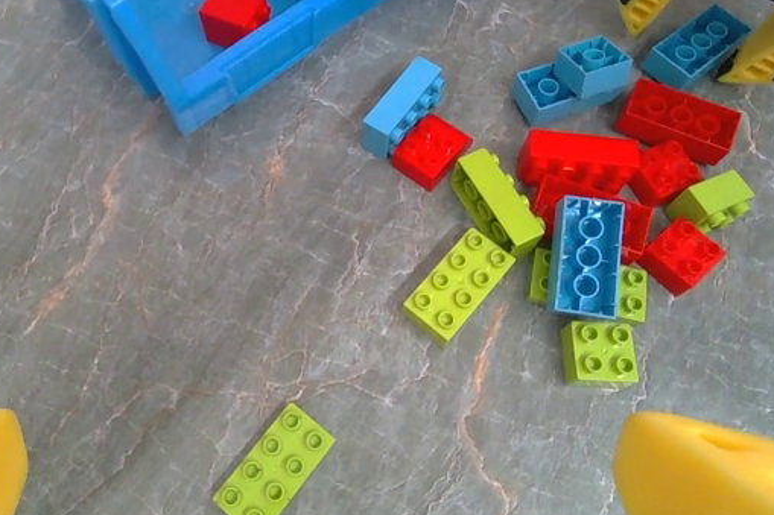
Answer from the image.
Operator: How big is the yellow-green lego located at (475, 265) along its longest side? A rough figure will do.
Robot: 6 centimeters
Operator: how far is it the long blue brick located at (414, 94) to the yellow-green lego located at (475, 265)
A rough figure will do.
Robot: 12 centimeters
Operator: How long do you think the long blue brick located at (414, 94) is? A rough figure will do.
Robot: 7 centimeters
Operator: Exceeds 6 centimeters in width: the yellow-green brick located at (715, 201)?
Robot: Nope
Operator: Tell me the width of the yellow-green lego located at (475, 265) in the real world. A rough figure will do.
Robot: 3 centimeters
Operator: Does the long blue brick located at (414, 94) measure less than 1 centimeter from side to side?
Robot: Nope
